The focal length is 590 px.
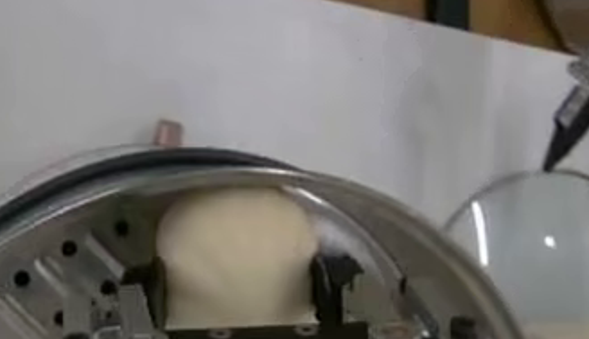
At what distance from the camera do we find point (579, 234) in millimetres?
561

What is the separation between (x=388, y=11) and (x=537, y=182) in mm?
854

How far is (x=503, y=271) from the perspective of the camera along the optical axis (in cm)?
53.1

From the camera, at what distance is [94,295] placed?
0.862 feet

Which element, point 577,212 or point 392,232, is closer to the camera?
point 392,232

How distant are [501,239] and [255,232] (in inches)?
13.86

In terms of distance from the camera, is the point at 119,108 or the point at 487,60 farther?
the point at 487,60

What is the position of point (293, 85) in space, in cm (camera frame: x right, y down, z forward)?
(-0.2, -6.3, 44.6)

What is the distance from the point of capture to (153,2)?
0.393 meters

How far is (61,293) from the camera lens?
25.3 cm

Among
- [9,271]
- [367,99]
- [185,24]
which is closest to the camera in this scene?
[9,271]

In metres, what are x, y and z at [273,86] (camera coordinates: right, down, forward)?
(-0.017, -0.061, 0.439)

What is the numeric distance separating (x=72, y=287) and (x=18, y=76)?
17.5cm

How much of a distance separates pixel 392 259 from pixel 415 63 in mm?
249

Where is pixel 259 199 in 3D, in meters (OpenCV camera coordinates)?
(-0.015, 0.012, 0.238)

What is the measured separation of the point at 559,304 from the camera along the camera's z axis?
55.8cm

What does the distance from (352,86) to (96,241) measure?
264mm

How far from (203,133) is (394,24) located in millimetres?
177

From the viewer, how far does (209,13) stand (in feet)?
1.349

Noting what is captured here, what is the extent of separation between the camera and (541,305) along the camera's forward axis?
550 mm

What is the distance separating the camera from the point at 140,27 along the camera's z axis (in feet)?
1.287

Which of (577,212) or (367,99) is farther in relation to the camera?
(577,212)

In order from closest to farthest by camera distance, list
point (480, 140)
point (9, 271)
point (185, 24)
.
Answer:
point (9, 271) → point (185, 24) → point (480, 140)
